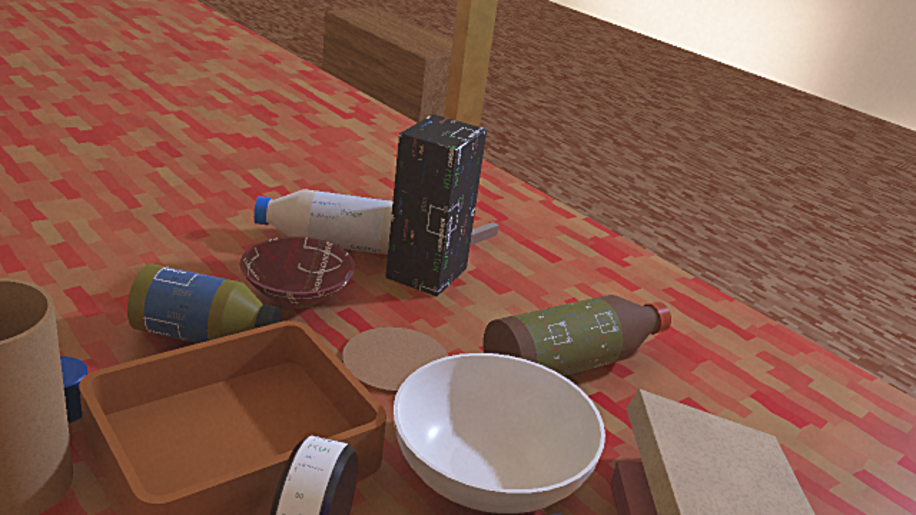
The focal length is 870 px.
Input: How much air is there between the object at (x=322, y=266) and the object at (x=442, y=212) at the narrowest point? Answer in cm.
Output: 4
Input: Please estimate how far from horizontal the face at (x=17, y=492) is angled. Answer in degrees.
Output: 90
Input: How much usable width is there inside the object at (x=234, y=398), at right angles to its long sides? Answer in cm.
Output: 14
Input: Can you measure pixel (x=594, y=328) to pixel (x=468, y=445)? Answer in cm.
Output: 16
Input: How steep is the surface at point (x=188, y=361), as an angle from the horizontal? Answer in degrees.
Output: 90
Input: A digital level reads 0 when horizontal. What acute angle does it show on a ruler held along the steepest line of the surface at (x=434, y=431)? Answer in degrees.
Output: 36
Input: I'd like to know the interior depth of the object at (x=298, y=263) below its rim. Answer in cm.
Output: 4
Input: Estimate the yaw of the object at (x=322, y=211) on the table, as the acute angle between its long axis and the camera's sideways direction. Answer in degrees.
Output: 4
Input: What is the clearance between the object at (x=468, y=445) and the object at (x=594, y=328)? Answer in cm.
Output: 1
